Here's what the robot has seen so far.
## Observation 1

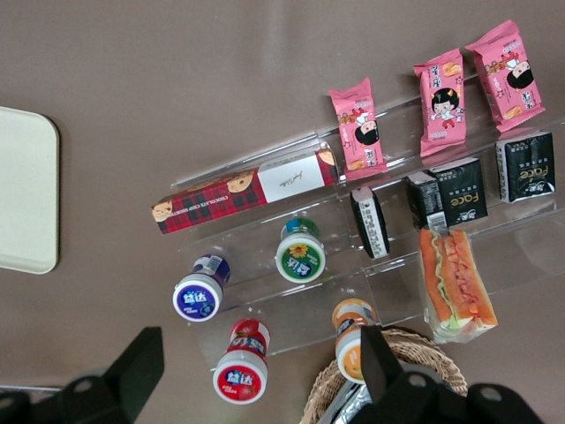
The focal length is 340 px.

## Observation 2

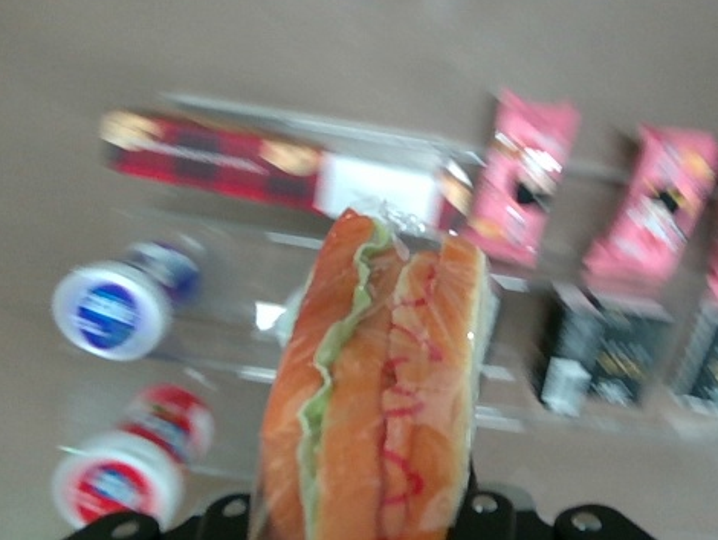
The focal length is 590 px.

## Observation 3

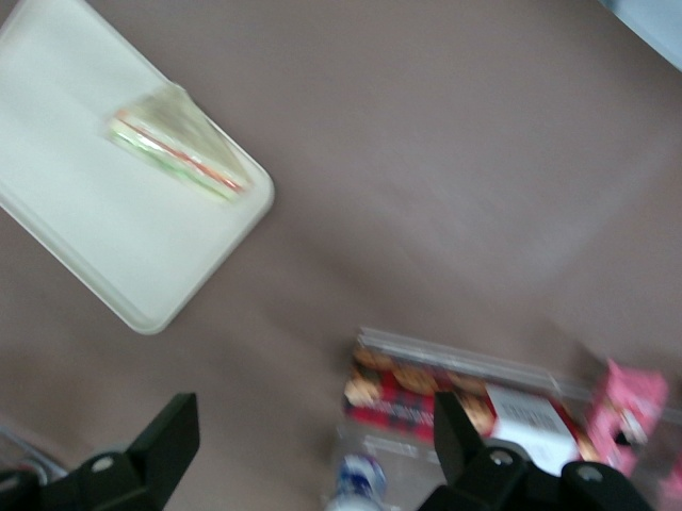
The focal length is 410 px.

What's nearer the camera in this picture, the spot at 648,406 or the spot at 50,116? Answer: The spot at 648,406 is nearer.
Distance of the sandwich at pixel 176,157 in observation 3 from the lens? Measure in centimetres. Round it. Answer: Roughly 43 cm.
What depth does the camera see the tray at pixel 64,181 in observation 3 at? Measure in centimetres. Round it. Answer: Around 52 cm.
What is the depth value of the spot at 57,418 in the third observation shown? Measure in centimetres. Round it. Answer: Maybe 56 cm.
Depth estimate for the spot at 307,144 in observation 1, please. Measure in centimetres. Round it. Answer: It's about 50 cm away.
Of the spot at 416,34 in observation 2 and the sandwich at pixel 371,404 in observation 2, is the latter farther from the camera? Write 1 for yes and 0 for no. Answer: 0
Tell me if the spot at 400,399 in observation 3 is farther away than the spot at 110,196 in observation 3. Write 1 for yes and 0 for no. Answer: 0
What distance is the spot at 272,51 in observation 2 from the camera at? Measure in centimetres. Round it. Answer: I'd estimate 48 cm.
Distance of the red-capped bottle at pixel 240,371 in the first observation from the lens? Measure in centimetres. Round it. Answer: Looks like 34 cm.
